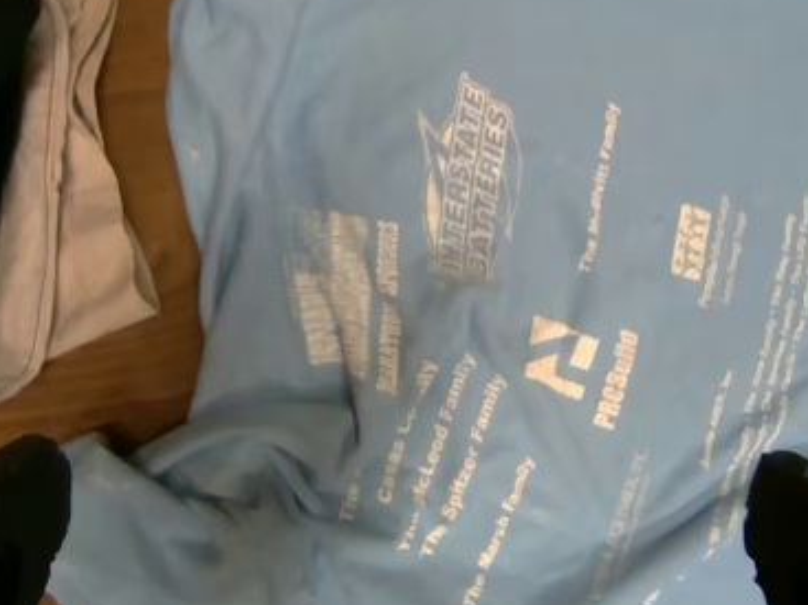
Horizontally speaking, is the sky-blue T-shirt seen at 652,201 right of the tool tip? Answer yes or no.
yes
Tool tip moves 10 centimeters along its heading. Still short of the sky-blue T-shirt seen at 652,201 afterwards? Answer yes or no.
yes
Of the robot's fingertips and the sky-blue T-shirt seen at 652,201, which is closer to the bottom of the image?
the robot's fingertips
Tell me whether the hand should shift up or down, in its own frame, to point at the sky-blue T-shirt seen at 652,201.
down
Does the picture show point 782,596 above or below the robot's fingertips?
below
